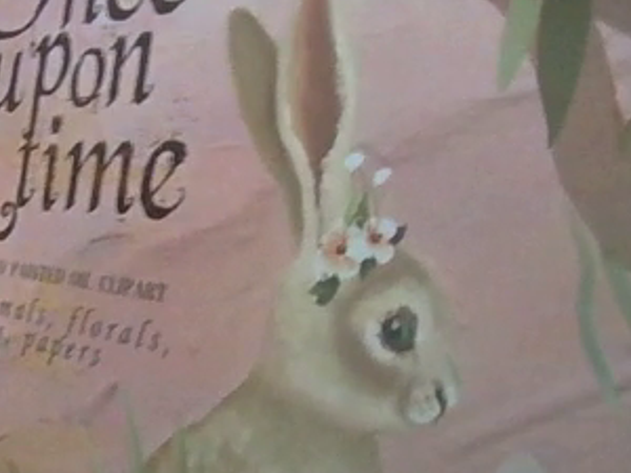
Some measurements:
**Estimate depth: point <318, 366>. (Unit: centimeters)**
9.0cm

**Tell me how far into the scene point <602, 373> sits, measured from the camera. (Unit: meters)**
0.075m

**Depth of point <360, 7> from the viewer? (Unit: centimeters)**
9.4cm

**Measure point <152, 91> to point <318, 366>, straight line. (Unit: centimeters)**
4.5cm

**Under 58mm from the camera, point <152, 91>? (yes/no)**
no

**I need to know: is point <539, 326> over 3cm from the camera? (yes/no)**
yes

